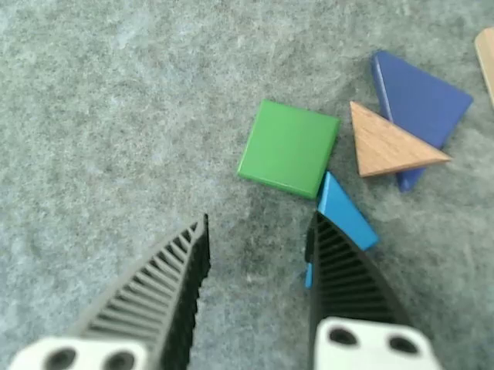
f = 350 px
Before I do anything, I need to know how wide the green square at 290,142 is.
31 millimeters
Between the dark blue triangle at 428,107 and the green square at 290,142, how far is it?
54 millimeters
